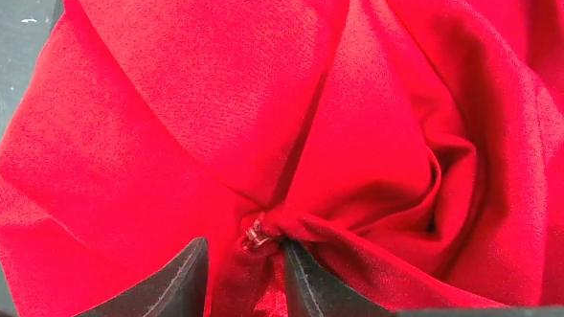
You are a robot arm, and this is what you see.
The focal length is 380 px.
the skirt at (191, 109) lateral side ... left
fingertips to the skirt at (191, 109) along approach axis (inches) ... 1.7
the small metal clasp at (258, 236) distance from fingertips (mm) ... 7
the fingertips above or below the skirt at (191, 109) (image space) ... below
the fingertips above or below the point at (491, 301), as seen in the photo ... above
